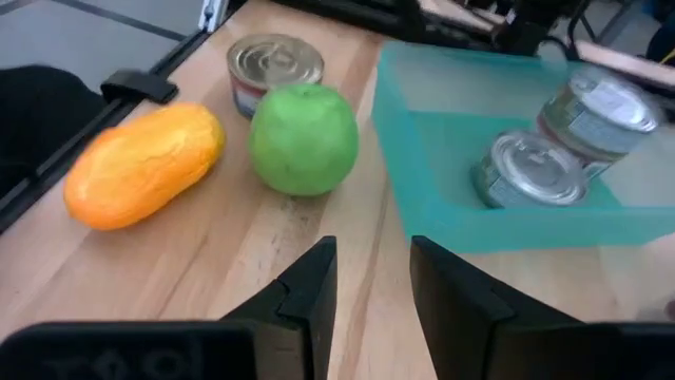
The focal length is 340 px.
Prompt: Does the TCP fall short of the yellow-orange mango after 200 mm along its heading? Yes or no?
Response: No

Prompt: What distance along the pointing axis separates the jaws from the green apple (mm)?
Response: 125 mm

Prompt: What left-right shift would put the TCP in line with the green apple (mm)?
Response: Left 33 mm

Prompt: What horizontal-and-vertical displacement aligns the gripper with the yellow-orange mango (mm)?
Response: Left 129 mm / up 0 mm

